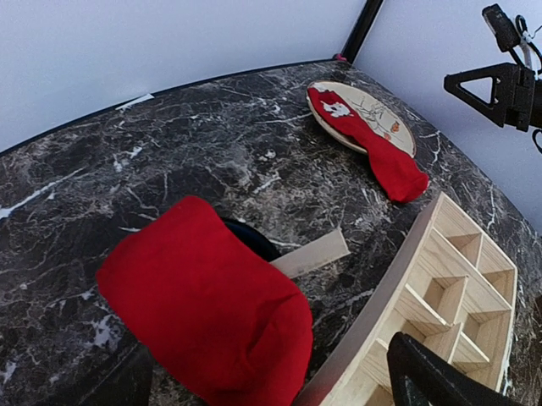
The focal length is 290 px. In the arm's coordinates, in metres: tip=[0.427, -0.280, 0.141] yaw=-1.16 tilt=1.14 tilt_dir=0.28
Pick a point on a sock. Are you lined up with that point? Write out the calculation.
Sock: pixel (398, 173)
Going straight down, the gripper lands at: (248, 369)
Gap right in the image ~ 0.216 m
Gap up in the image ~ 0.251 m
Image right, in the arm's axes = (cos(yaw), sin(yaw)) = (cos(-1.16), sin(-1.16)) = (0.399, -0.917)
Image up, in the arm's axes = (-sin(yaw), cos(yaw)) = (0.917, 0.399)
Move = gap right * image right + gap up * image up = 0.216 * (0.399, -0.917) + 0.251 * (0.917, 0.399) = (0.316, -0.098) m
New position = tip + move = (0.427, -0.280) + (0.316, -0.098) = (0.743, -0.378) m
Distance to move = sqrt(0.316**2 + (-0.098)**2) = 0.331 m
Lined up (within 0.02 m)? 0.331 >= 0.02, so no
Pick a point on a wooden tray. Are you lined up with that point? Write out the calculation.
Wooden tray: pixel (445, 292)
Going straight down, the gripper lands at: (248, 369)
Gap right in the image ~ 0.251 m
Gap up in the image ~ 0.086 m
Image right, in the arm's axes = (cos(yaw), sin(yaw)) = (cos(-1.16), sin(-1.16)) = (0.399, -0.917)
Image up, in the arm's axes = (-sin(yaw), cos(yaw)) = (0.917, 0.399)
Move = gap right * image right + gap up * image up = 0.251 * (0.399, -0.917) + 0.086 * (0.917, 0.399) = (0.179, -0.196) m
New position = tip + move = (0.427, -0.280) + (0.179, -0.196) = (0.606, -0.476) m
Distance to move = sqrt(0.179**2 + (-0.196)**2) = 0.265 m
Lined up (within 0.02 m)? 0.265 >= 0.02, so no
